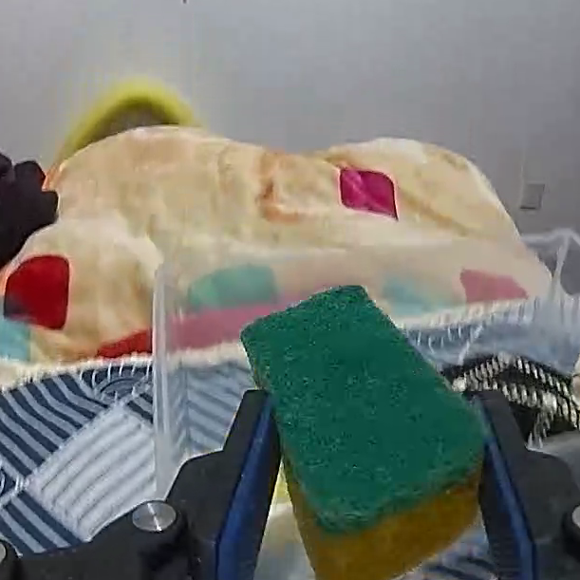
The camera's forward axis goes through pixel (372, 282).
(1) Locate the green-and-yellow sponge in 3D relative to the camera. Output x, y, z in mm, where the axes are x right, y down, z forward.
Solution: (0, 33, 104)
